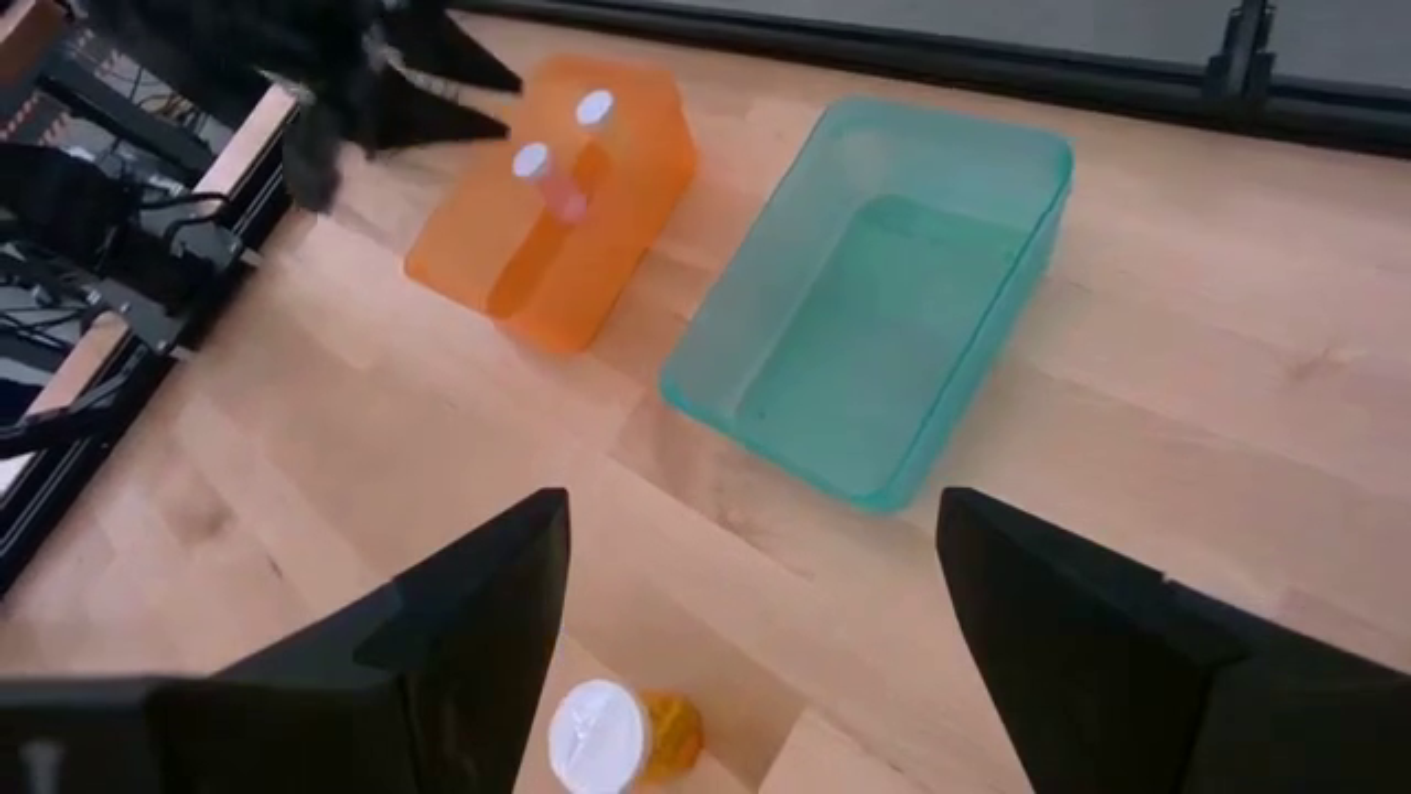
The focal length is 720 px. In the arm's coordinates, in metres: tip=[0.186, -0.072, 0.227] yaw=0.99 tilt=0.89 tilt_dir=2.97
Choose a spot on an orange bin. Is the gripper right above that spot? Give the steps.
Orange bin: at (541, 287)
Where the gripper would land: (983, 653)
Offset right in the image ≈ -0.206 m
Offset up in the image ≈ 0.207 m
Image right, in the arm's axes = (cos(yaw), sin(yaw)) = (cos(0.99), sin(0.99)) = (0.549, 0.836)
Image up, in the arm's axes = (-sin(yaw), cos(yaw)) = (-0.836, 0.549)
Move = offset right × image right + offset up × image up = -0.206 × (0.549, 0.836) + 0.207 × (-0.836, 0.549) = (-0.286, -0.059) m
New position = tip + move = (0.186, -0.072) + (-0.286, -0.059) = (-0.100, -0.131) m
Distance to move = √((-0.286)² + (-0.059)²) = 0.292 m
Lined up (within 0.02 m)? 0.292 ≥ 0.02, so no
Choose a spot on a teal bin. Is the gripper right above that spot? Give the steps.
Teal bin: at (834, 353)
Where the gripper would land: (983, 653)
Offset right in the image ≈ -0.053 m
Offset up in the image ≈ 0.158 m
Image right, in the arm's axes = (cos(yaw), sin(yaw)) = (cos(0.99), sin(0.99)) = (0.549, 0.836)
Image up, in the arm's axes = (-sin(yaw), cos(yaw)) = (-0.836, 0.549)
Move = offset right × image right + offset up × image up = -0.053 × (0.549, 0.836) + 0.158 × (-0.836, 0.549) = (-0.161, 0.042) m
New position = tip + move = (0.186, -0.072) + (-0.161, 0.042) = (0.025, -0.030) m
Distance to move = √((-0.161)² + 0.042²) = 0.166 m
Lined up (within 0.02 m)? 0.166 ≥ 0.02, so no
